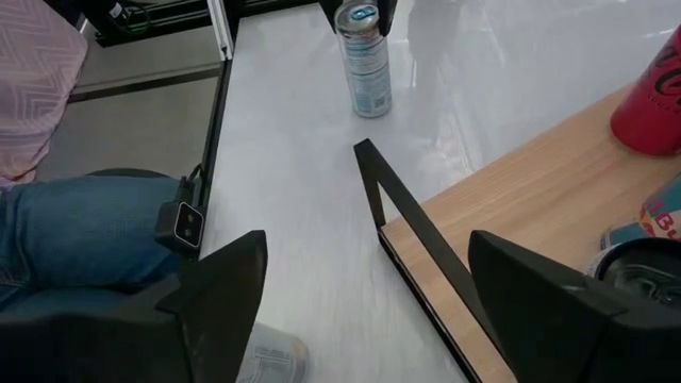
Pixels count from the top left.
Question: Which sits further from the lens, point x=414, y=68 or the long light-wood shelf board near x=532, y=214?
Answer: Point x=414, y=68

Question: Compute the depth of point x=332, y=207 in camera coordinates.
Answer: About 40.1 cm

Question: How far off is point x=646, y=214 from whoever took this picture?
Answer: About 23.2 cm

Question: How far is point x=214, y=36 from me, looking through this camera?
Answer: About 60.0 cm

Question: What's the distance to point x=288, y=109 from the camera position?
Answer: About 49.2 cm

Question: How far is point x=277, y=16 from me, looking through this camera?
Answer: About 60.9 cm

